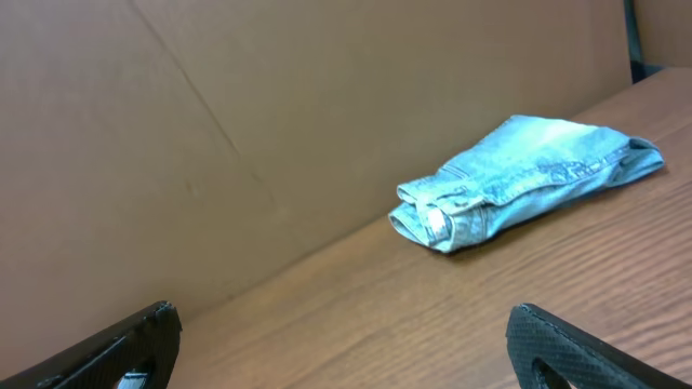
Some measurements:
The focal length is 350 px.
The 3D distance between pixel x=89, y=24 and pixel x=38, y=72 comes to 10 cm.
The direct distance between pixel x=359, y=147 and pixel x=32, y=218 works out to 55 cm.
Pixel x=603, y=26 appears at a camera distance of 57 cm.
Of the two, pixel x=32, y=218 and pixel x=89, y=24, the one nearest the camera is pixel x=89, y=24.
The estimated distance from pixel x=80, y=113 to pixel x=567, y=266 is 67 cm.
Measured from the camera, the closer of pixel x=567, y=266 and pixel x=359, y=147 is pixel x=567, y=266.
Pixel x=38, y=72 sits 48 cm from the camera.
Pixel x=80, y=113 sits 51 cm from the camera.
